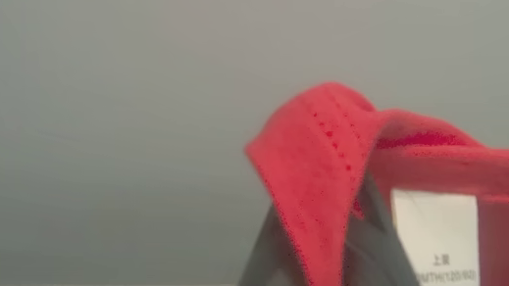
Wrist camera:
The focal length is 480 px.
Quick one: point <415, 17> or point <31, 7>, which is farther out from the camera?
point <415, 17>
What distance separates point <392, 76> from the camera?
528 millimetres
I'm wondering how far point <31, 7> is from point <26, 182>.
183 millimetres
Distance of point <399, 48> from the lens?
507 millimetres
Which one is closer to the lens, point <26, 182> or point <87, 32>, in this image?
point <87, 32>
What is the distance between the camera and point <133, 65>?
448 millimetres
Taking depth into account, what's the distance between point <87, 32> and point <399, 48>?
306 millimetres
